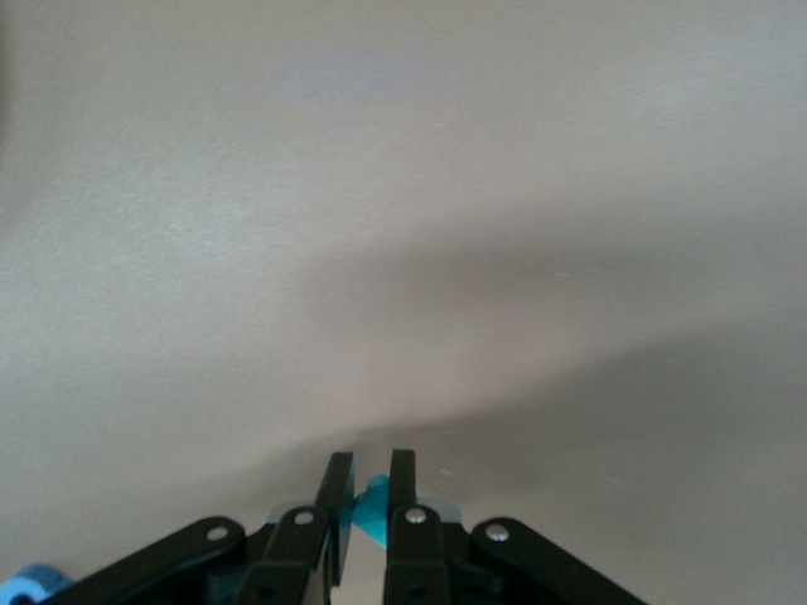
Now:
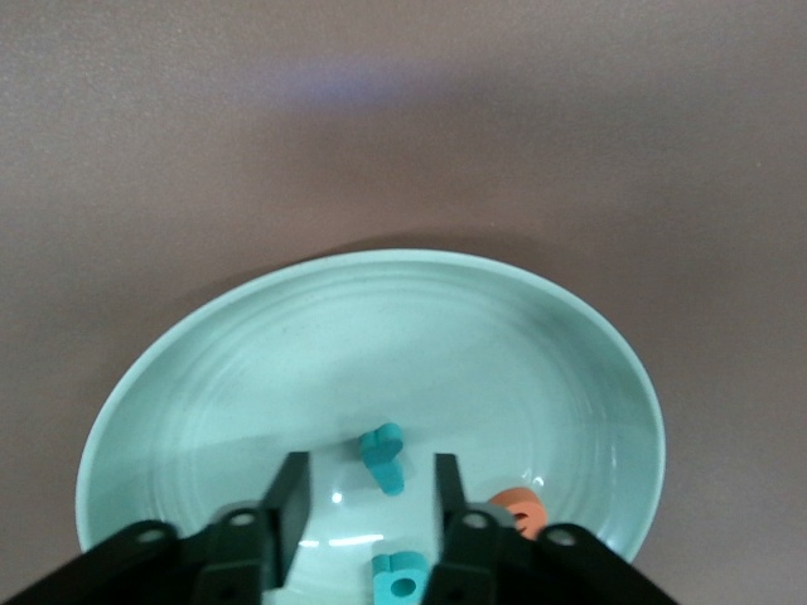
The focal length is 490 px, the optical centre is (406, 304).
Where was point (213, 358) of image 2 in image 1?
out of view
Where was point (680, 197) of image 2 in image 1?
out of view
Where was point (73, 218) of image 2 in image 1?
out of view
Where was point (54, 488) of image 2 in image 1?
out of view
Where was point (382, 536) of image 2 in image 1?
out of view
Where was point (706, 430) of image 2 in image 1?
out of view
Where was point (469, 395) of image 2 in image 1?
out of view
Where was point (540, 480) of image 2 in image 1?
out of view
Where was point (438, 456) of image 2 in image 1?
on the gripper
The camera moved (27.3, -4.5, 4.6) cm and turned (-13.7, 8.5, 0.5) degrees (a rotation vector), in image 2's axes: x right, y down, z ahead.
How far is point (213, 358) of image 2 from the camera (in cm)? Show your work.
Same point in image 1: out of view, so can't triangulate
Estimated depth ≈ 15.7 cm
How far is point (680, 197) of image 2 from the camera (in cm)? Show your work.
Same point in image 1: out of view, so can't triangulate
Estimated depth ≈ 16.2 cm
